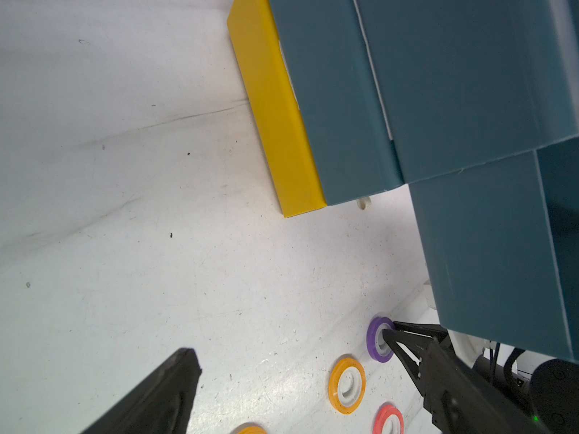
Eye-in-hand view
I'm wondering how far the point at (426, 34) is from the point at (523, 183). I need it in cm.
Approx. 8.0 cm
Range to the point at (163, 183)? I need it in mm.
Approx. 213 mm
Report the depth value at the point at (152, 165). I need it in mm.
Approx. 211 mm
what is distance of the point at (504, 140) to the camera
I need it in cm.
Approx. 10.1 cm
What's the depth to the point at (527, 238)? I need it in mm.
Approx. 104 mm
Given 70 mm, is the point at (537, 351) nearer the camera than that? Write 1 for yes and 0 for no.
0
